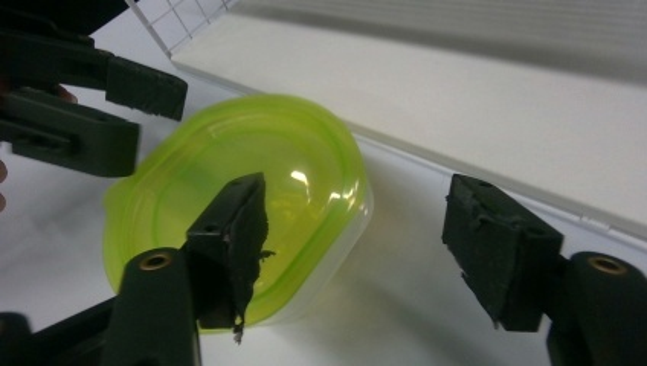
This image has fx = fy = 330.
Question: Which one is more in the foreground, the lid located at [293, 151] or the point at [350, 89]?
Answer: the lid located at [293, 151]

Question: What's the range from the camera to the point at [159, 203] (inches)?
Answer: 5.5 inches

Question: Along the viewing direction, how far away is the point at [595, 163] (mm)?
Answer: 146 millimeters

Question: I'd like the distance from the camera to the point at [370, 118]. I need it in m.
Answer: 0.198 meters

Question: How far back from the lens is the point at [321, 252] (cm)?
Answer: 10.9 centimeters

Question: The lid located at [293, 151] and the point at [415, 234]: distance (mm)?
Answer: 76 millimeters

